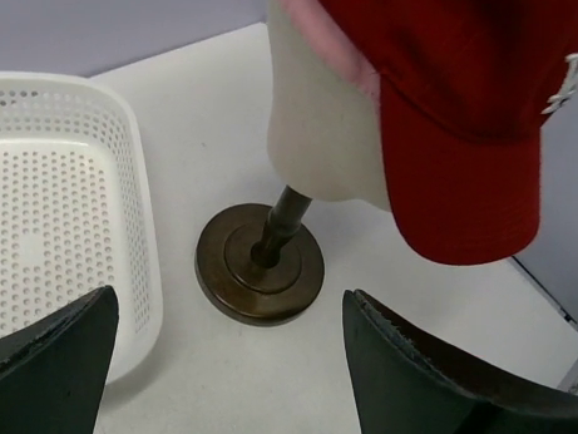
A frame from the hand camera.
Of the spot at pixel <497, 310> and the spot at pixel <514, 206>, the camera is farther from the spot at pixel <497, 310>.
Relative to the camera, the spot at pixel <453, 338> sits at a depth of 62.2 cm.
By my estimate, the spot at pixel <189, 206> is 60.5 cm from the camera.
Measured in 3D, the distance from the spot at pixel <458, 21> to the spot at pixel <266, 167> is 45.9 cm.
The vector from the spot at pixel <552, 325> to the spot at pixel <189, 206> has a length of 50.9 cm.
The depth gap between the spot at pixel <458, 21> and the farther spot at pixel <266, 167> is 44.5 cm.
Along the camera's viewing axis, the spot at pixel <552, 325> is 68.4 cm out.
